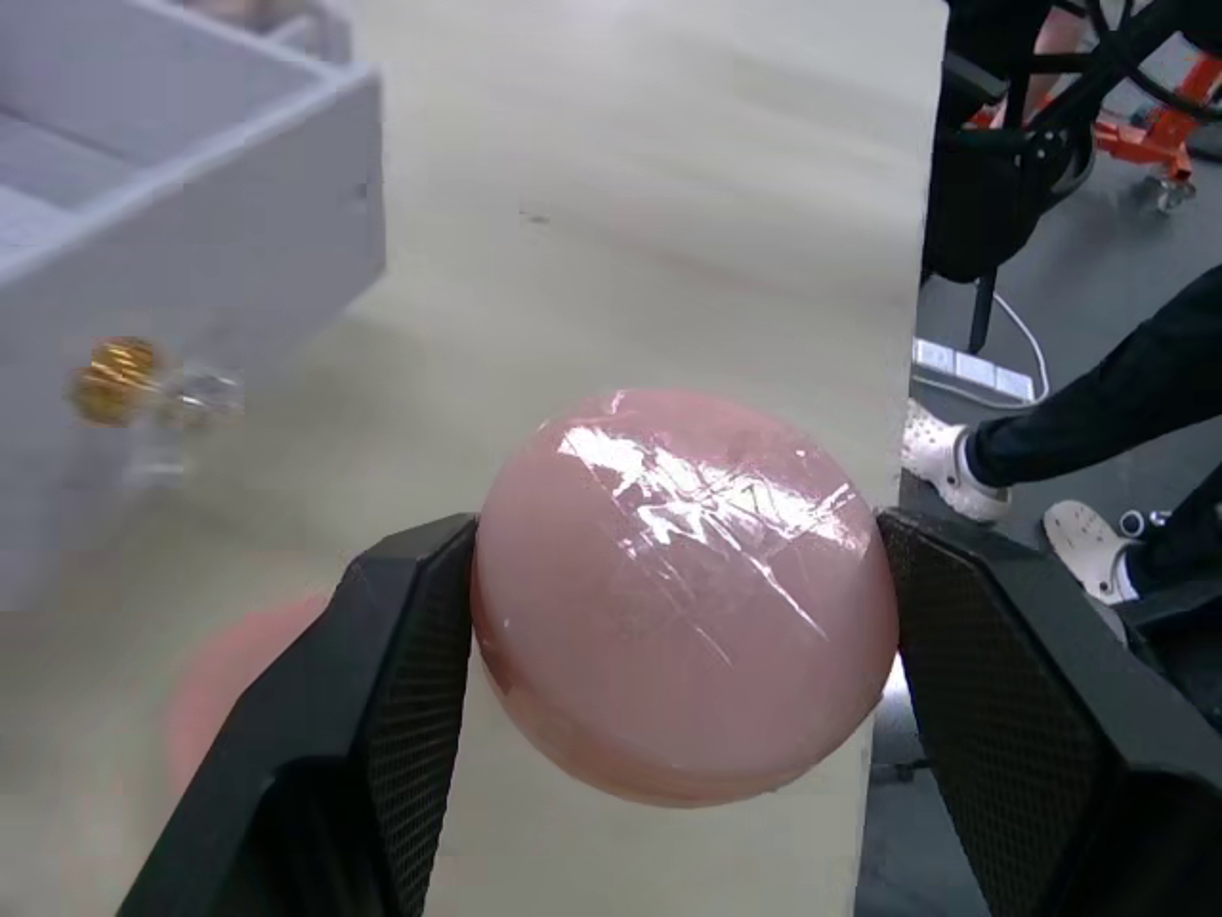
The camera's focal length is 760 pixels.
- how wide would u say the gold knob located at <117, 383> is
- Around 1.0 centimeters, I'd say.
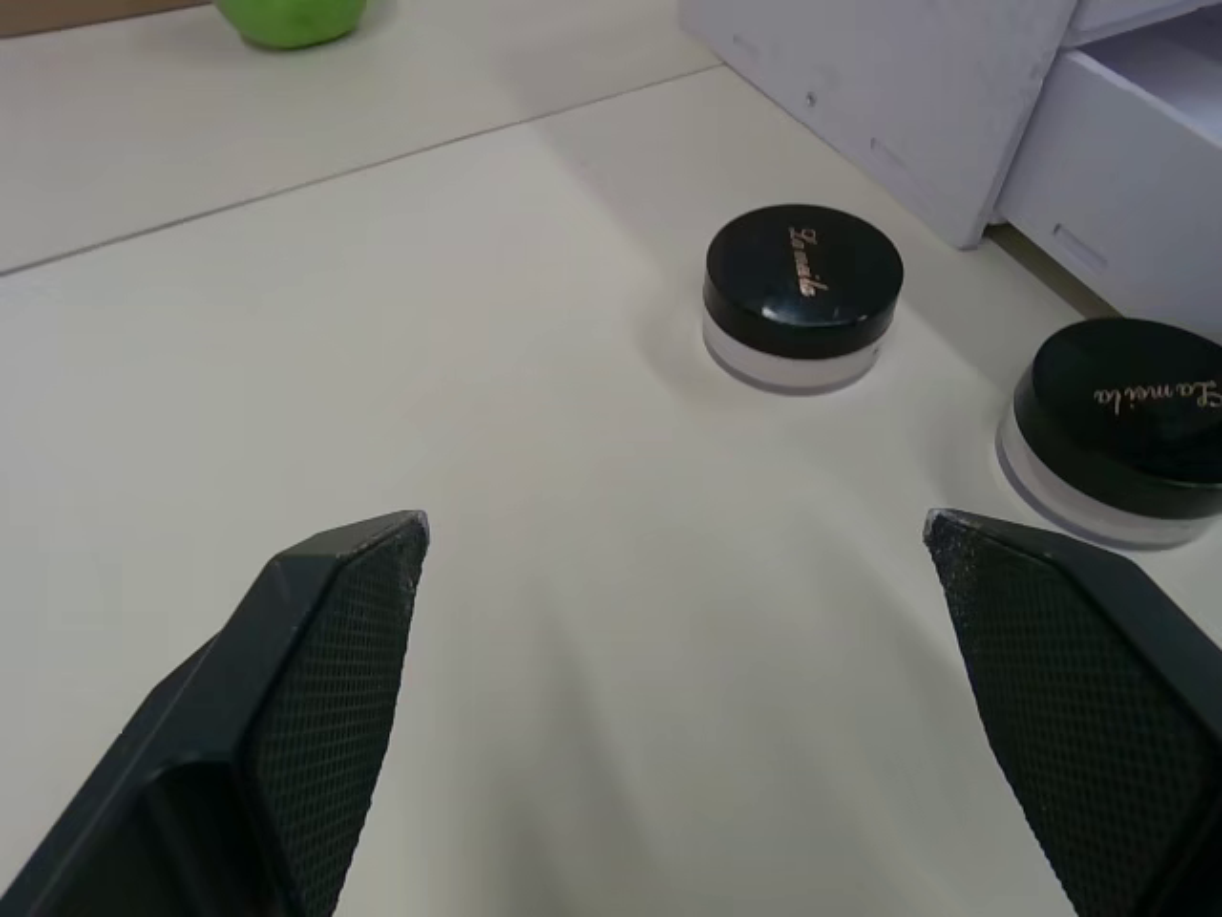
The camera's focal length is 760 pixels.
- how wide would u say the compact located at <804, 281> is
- Around 5.0 centimeters, I'd say.
